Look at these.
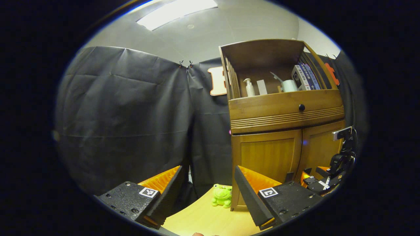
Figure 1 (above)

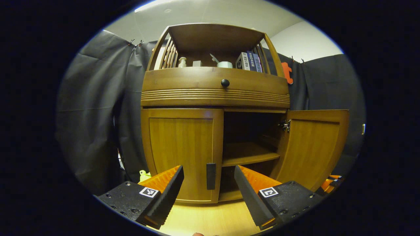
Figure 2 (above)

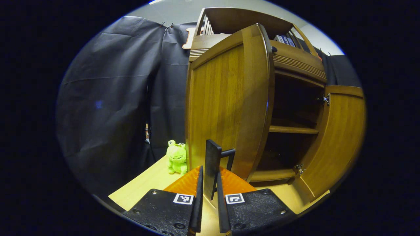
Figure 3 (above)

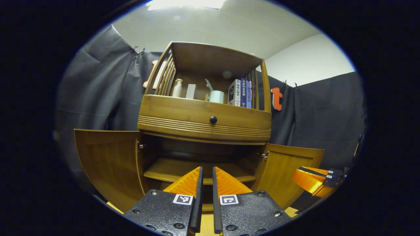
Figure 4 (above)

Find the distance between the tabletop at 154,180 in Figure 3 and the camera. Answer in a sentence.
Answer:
The distance between the camera and the tabletop at 154,180 in Figure 3 comes out to 40.4cm.
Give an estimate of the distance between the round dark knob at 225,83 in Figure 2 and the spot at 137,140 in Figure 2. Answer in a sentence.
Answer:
Measured point to point, the round dark knob at 225,83 in Figure 2 and the spot at 137,140 in Figure 2 are 71.5cm apart.
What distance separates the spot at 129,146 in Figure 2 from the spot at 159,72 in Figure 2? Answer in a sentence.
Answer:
The real-world distance between the spot at 129,146 in Figure 2 and the spot at 159,72 in Figure 2 is approximately 64.3cm.
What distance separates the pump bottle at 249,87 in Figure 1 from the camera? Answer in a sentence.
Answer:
The depth of the pump bottle at 249,87 in Figure 1 is 58.9cm.
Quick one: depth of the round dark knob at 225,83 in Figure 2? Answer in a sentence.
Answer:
Looking through the camera, the round dark knob at 225,83 in Figure 2 is about 28.2cm away.
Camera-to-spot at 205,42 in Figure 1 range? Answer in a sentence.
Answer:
The distance between the lens and the spot at 205,42 in Figure 1 is 152.5cm.
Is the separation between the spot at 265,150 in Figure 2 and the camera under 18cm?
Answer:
No.
